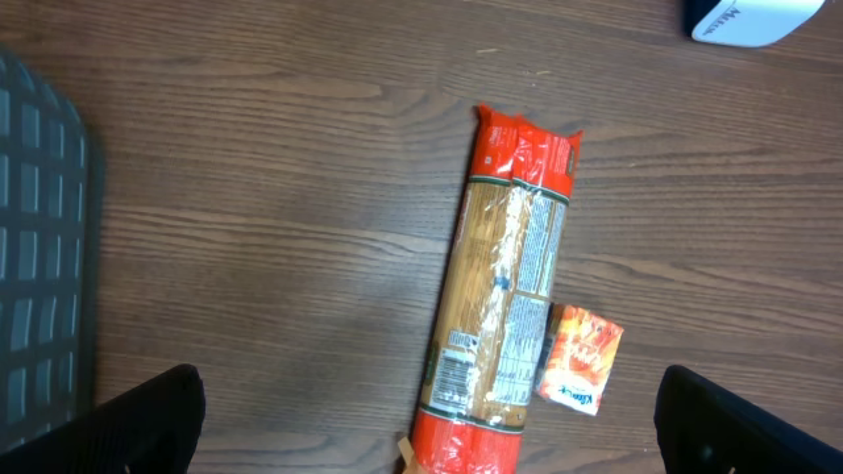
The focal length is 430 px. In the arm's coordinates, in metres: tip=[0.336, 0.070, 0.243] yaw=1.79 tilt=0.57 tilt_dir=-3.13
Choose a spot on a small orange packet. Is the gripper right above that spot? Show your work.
Small orange packet: pixel (584, 336)
Where the gripper would land: (380, 311)
Offset right in the image ~ 0.157 m
Offset up in the image ~ -0.017 m
Image right, in the arm's axes = (cos(yaw), sin(yaw)) = (cos(1.79), sin(1.79)) = (-0.217, 0.976)
Image up, in the arm's axes = (-sin(yaw), cos(yaw)) = (-0.976, -0.217)
Move = offset right * image right + offset up * image up = 0.157 * (-0.217, 0.976) + (-0.017) * (-0.976, -0.217) = (-0.017, 0.157) m
Goal = tip + move = (0.336, 0.070) + (-0.017, 0.157) = (0.319, 0.227) m
Distance to move = sqrt((-0.017)**2 + 0.157**2) = 0.158 m
Lined up (within 0.02 m)? 0.158 >= 0.02, so no
